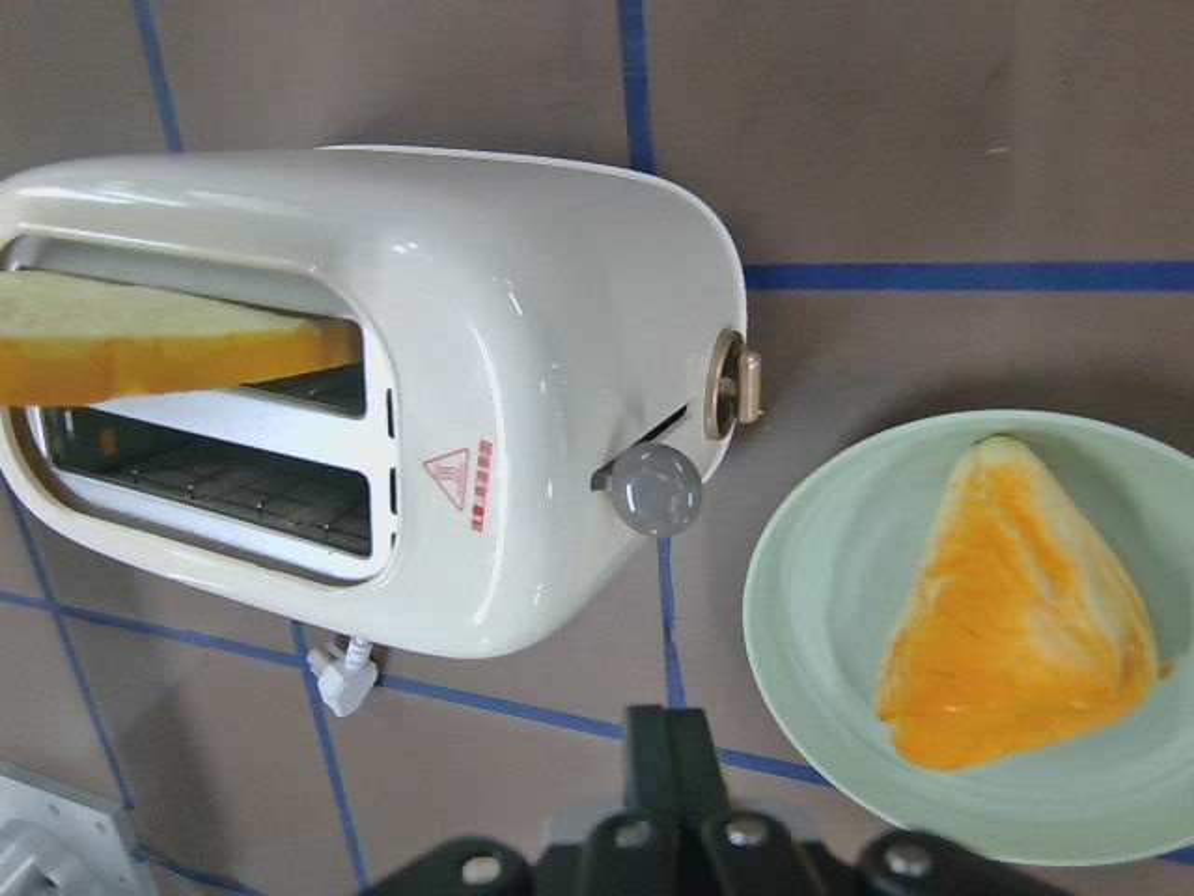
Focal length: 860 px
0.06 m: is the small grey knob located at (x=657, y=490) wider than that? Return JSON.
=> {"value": false}
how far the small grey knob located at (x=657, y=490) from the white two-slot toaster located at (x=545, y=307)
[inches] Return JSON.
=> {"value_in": 2.0}
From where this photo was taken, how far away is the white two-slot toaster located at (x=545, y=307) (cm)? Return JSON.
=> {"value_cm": 19.8}
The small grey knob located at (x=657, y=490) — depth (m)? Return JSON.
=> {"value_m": 0.208}
